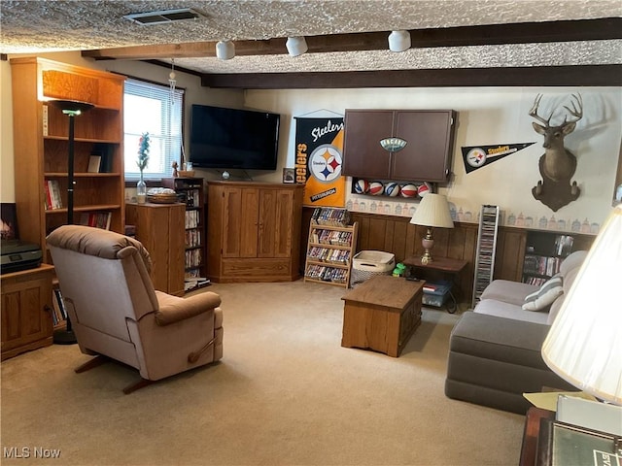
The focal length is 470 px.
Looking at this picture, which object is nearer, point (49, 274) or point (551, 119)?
point (49, 274)

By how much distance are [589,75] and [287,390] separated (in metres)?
3.87

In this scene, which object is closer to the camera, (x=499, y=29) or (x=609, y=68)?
(x=499, y=29)

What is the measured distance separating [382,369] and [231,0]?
106 inches

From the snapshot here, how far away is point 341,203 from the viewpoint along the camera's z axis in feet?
20.1

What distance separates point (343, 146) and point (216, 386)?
11.5 feet

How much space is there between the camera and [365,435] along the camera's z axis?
8.86ft

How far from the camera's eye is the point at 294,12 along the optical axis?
2.28 meters

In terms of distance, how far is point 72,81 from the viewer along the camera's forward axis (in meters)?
4.02

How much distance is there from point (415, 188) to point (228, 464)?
4004 millimetres

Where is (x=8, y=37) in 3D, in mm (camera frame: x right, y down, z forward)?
(-1924, -1244, 3012)

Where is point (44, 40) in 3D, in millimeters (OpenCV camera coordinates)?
(-1747, -1263, 3104)

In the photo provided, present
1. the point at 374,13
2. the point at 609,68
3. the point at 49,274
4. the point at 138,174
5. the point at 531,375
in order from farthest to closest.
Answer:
the point at 138,174
the point at 609,68
the point at 49,274
the point at 531,375
the point at 374,13

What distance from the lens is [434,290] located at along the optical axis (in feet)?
16.8

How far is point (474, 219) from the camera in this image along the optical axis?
17.8ft

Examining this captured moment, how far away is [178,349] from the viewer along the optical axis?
3.15 m

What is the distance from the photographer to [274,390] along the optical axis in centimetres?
316

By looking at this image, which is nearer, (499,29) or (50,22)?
(50,22)

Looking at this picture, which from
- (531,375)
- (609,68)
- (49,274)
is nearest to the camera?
(531,375)

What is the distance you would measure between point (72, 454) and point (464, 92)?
16.3 ft

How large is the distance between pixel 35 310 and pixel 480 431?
322 cm

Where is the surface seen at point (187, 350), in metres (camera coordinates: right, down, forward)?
(-0.84, 0.80, 3.22)

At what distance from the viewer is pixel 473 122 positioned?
5.33m
